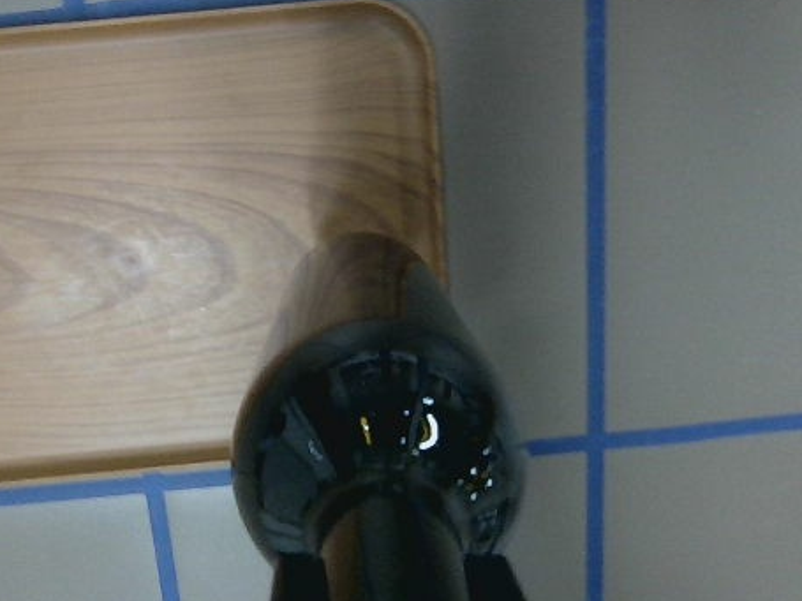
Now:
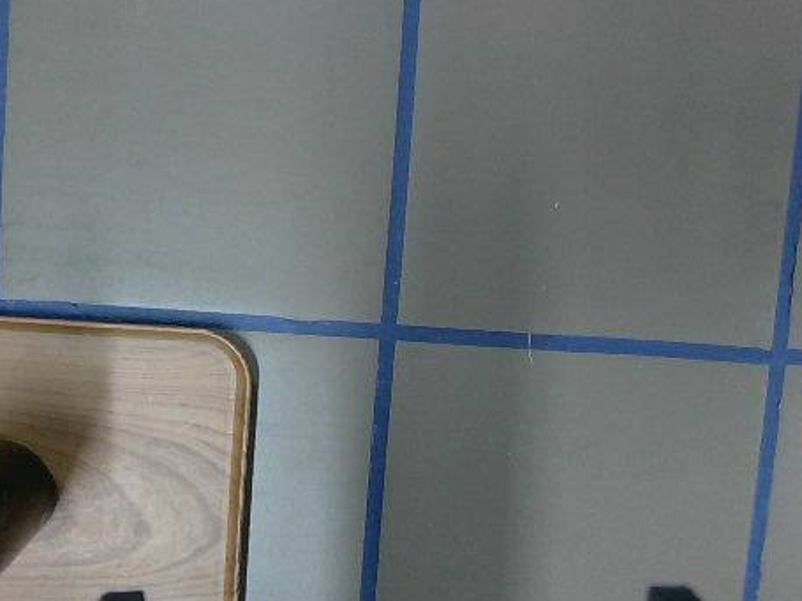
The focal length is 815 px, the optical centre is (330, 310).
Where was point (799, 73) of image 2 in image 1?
out of view
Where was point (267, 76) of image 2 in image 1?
out of view
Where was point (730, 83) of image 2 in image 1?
out of view
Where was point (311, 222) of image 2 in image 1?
out of view
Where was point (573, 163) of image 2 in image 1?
out of view
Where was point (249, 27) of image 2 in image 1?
out of view
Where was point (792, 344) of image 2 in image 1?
out of view
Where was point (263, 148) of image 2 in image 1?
out of view
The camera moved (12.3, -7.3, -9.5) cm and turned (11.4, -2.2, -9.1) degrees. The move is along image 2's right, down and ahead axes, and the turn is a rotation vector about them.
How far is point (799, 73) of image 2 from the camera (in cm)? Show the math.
Same point in image 1: out of view, so can't triangulate
Depth ≈ 49.3 cm
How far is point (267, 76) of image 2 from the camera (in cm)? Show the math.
Same point in image 1: out of view, so can't triangulate
Depth ≈ 49.0 cm
